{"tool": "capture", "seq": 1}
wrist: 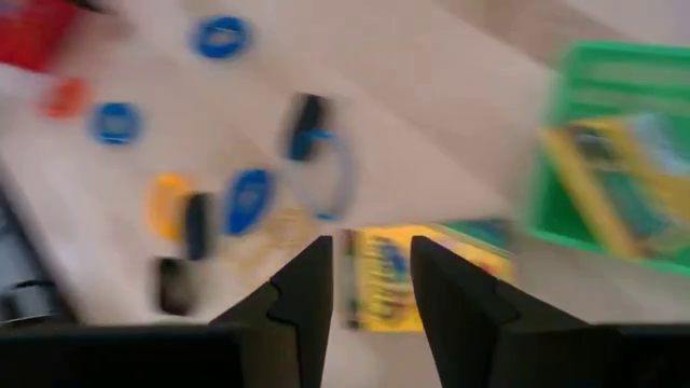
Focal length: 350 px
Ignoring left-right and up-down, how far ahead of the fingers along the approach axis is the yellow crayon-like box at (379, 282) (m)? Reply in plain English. Still 0.112 m.
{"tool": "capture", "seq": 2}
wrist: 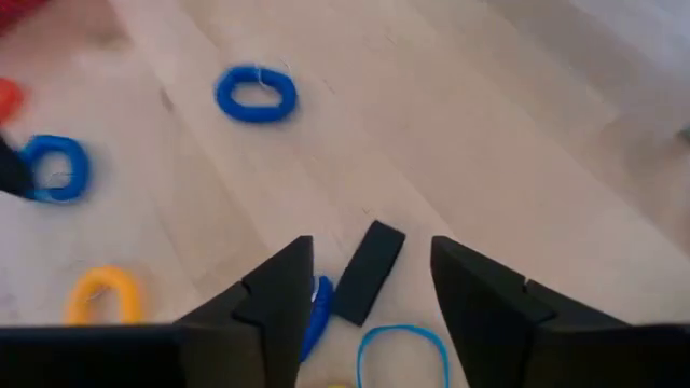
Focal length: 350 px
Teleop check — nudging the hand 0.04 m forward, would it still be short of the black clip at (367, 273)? Yes.
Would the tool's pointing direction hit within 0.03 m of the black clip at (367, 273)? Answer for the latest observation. No.
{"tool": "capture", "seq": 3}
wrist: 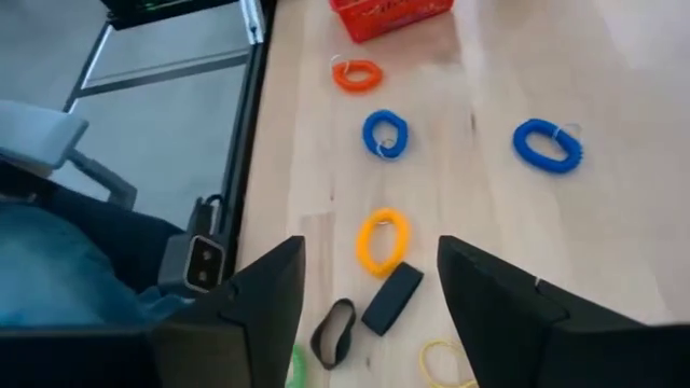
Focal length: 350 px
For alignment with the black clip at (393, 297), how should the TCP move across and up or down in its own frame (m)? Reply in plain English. Shift 0.027 m to the right and 0.114 m down.
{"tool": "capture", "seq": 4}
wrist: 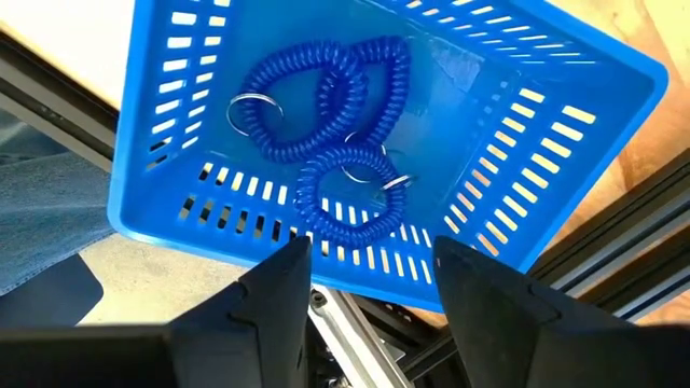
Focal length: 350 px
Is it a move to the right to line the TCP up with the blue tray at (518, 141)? Yes.
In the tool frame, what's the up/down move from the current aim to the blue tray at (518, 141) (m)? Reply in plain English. 0.023 m up in the wrist view.
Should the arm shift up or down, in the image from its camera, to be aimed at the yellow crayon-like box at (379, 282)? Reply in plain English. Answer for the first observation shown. Move down in the image.
